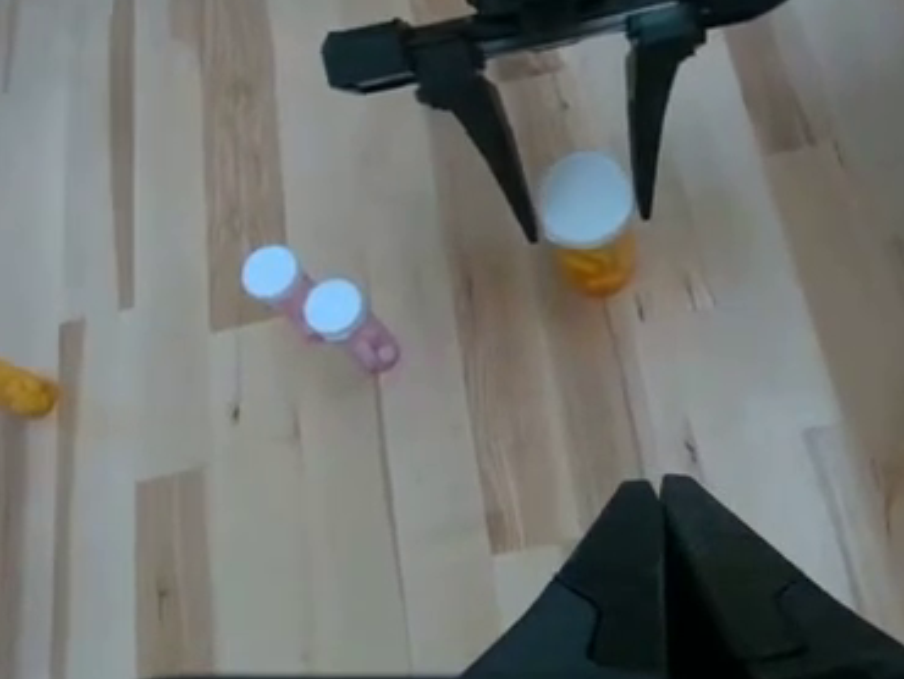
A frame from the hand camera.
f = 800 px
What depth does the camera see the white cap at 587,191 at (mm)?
It's 351 millimeters away.
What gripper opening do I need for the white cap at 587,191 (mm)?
I'd estimate 40 millimeters.
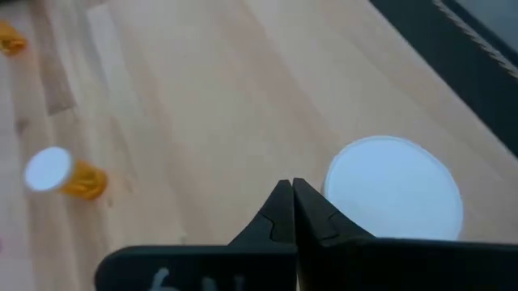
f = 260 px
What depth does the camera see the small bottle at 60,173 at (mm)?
It's 254 millimeters away.
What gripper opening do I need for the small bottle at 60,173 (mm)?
I'd estimate 41 millimeters.
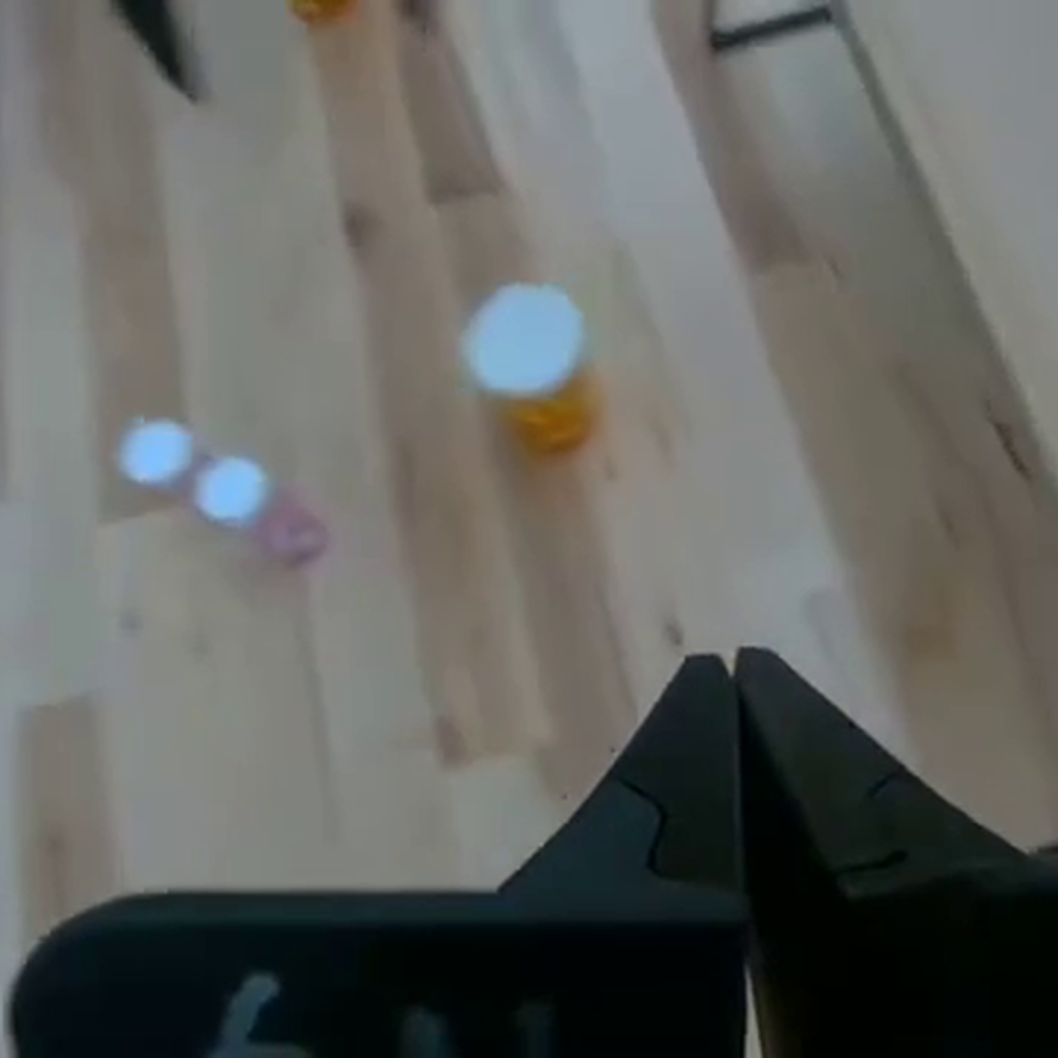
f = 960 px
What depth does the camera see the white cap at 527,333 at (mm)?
It's 356 millimeters away.
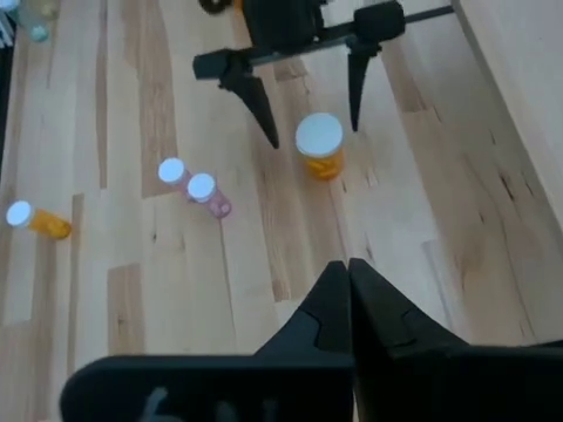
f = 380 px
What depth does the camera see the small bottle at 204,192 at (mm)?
It's 360 millimeters away.
